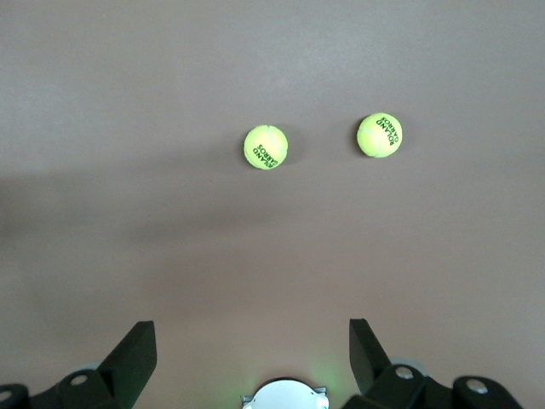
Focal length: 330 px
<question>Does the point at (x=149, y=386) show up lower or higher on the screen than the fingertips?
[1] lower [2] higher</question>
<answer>1</answer>
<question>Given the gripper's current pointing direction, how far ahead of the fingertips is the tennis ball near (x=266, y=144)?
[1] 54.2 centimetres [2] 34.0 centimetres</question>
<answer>2</answer>
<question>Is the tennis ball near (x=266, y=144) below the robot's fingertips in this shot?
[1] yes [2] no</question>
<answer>2</answer>
